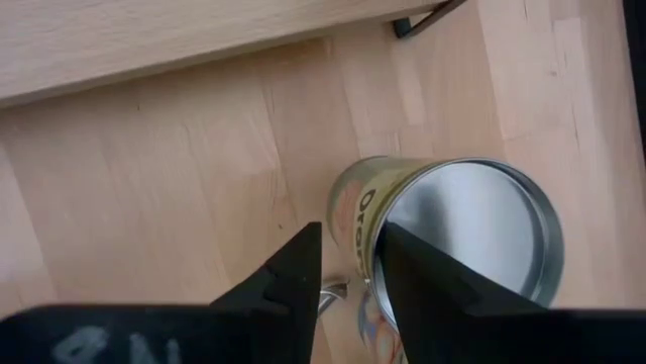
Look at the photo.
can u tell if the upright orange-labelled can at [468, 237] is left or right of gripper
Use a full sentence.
To reach the upright orange-labelled can at [468, 237], the hand has to go right.

